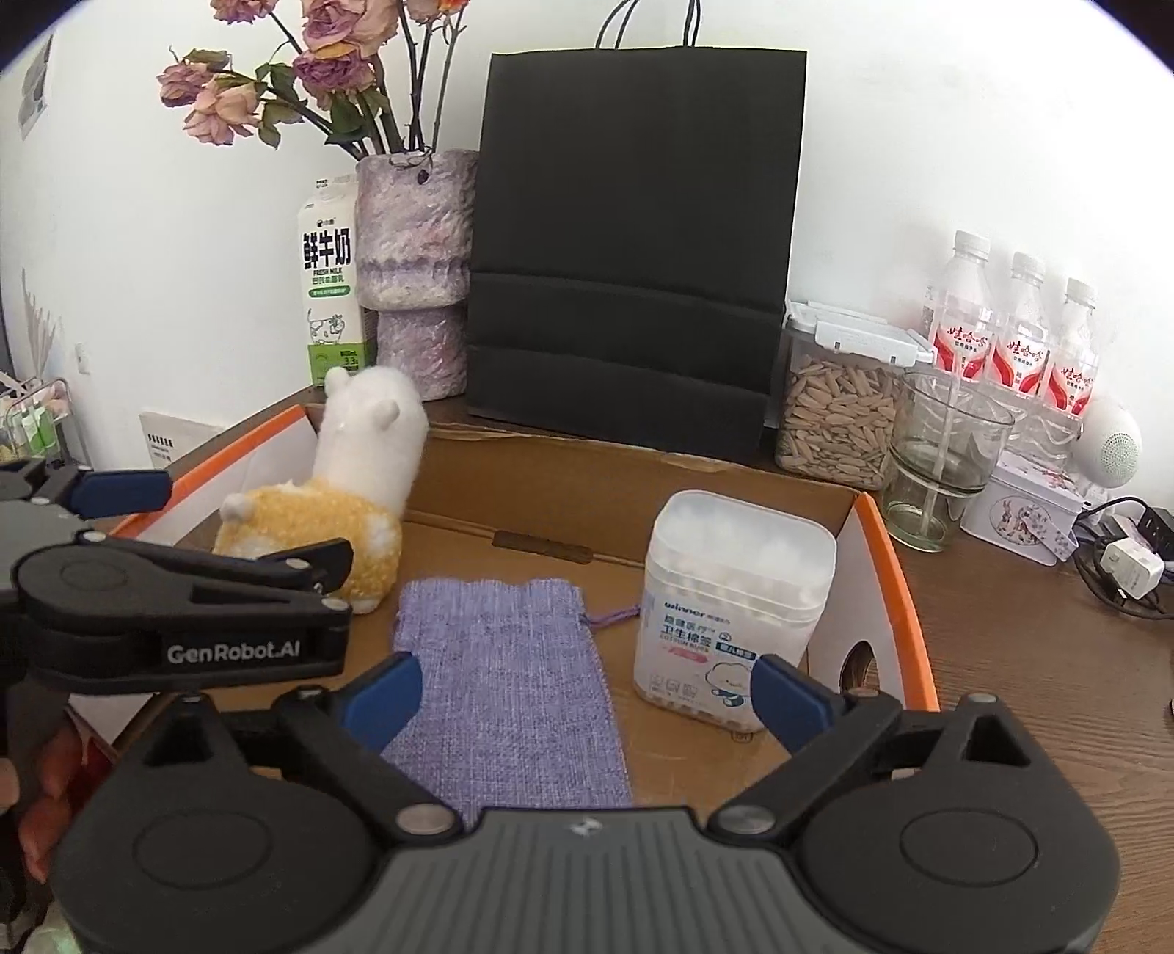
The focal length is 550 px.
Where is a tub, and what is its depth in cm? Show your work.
Location: (734, 602)
Edge pixels: (643, 589), (811, 636)
Span in pixels = sqrt((811 - 643)^2 + (636 - 589)^2) = 174 px
Actual span: about 6.2 cm
Depth = focal length * actual span / span in pixels = 550 * 6.2 / 174 = 19.6 cm
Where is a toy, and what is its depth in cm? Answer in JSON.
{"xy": [353, 485], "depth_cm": 23.1}
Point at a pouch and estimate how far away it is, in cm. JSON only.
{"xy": [507, 676], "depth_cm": 22.2}
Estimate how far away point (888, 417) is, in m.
0.35
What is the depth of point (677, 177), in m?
0.32
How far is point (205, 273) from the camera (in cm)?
63.6
